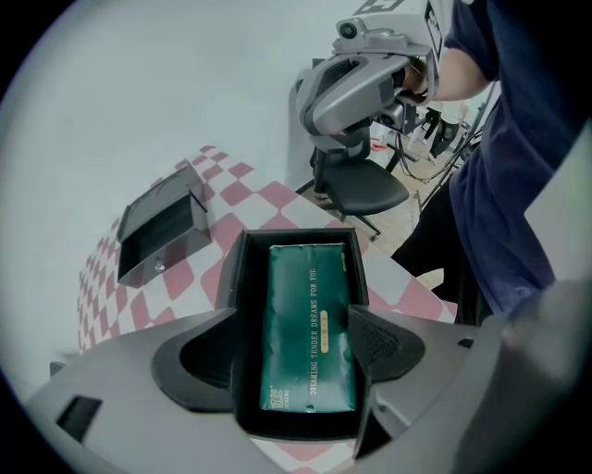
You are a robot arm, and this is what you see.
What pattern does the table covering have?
Red and white checks

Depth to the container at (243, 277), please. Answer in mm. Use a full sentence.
Measured from the camera, the container at (243, 277) is 123 millimeters away.

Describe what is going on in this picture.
A gripper is positioned around a black box holding a green packet on a checkered tabletop, while a person in dark blue stands nearby with another gripper device.

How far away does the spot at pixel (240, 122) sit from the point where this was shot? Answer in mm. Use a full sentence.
The distance from the camera to the spot at pixel (240, 122) comes out to 576 millimeters.

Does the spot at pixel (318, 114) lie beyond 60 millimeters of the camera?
yes

